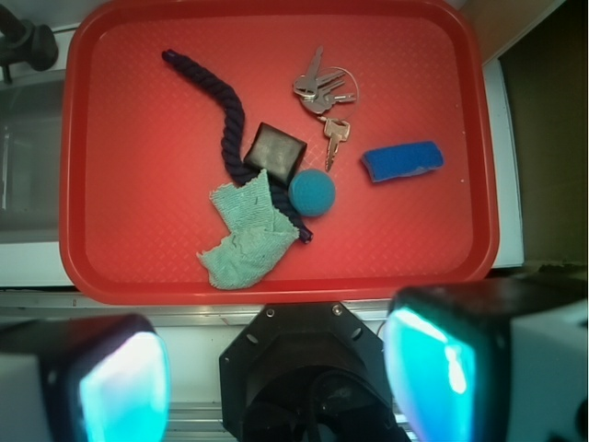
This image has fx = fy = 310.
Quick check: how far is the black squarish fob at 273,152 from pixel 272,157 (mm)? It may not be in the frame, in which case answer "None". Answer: 4mm
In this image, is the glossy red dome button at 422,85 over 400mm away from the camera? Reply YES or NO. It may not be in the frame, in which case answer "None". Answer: None
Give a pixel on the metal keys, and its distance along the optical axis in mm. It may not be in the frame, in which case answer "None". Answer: 322,87, 294mm
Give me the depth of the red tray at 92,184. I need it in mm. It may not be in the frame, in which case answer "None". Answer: 284mm
